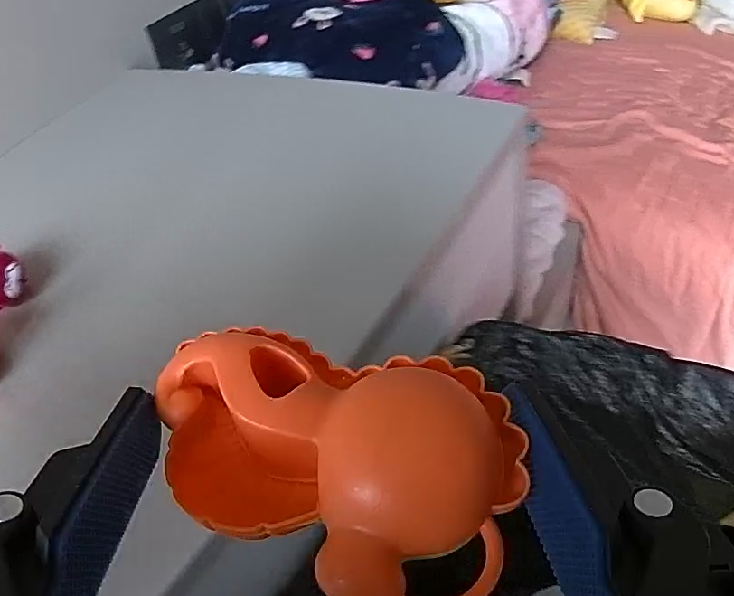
Prompt: camera to the spot at <525, 132> distance pls
Response: 38.2 cm.

Prompt: Work out how far the spot at <51, 127> is from the camera's viewpoint.
Response: 52.2 cm.

Prompt: Of the two, the spot at <363, 66> and the spot at <633, 13>, which one is farther back?
Response: The spot at <633, 13>.

